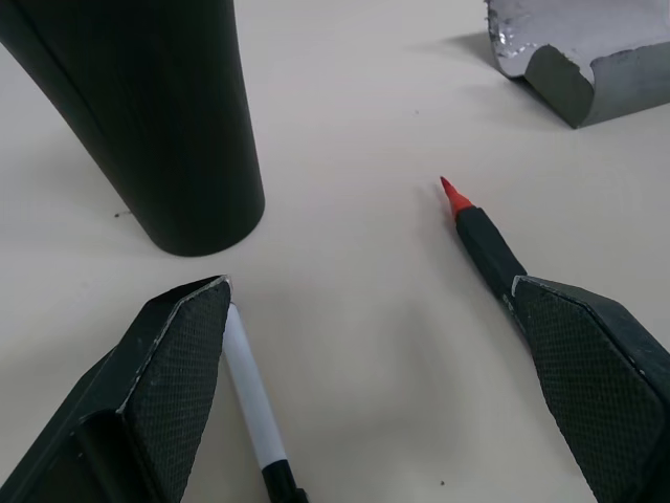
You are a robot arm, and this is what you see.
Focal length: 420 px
[request] Check: point (398, 305) nearer than 40 centimetres to camera?
A. No
B. Yes
[reply] B.
[request] Find the distance between point (428, 449) and the camera.
A. 12.7 centimetres
B. 23.8 centimetres
C. 6.8 centimetres
[reply] A.
[request] Need depth of point (499, 25) from the camera.
A. 11.8 centimetres
B. 18.3 centimetres
C. 28.4 centimetres
[reply] C.
